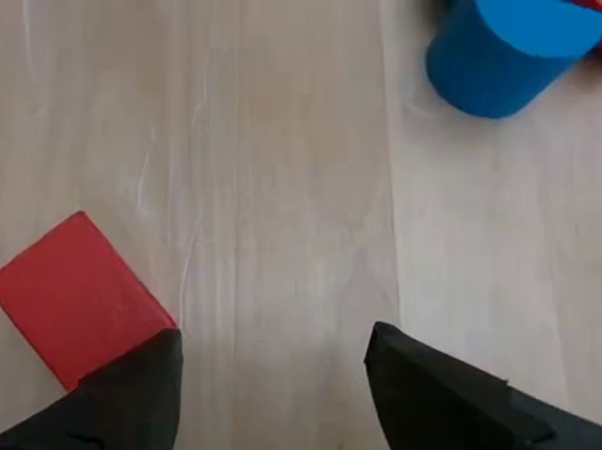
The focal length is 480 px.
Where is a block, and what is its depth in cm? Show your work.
Location: (77, 298)
Edges: (29, 342), (128, 266)
Size in pixels = sqrt((128 - 29)**2 + (342 - 266)**2) = 125 px
Physical size ~ 2.9 cm
Depth = focal length * physical size / size in pixels = 480 * 2.9 / 125 = 11.1 cm
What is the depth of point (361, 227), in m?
0.143
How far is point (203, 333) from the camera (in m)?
0.133
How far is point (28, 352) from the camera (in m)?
0.130
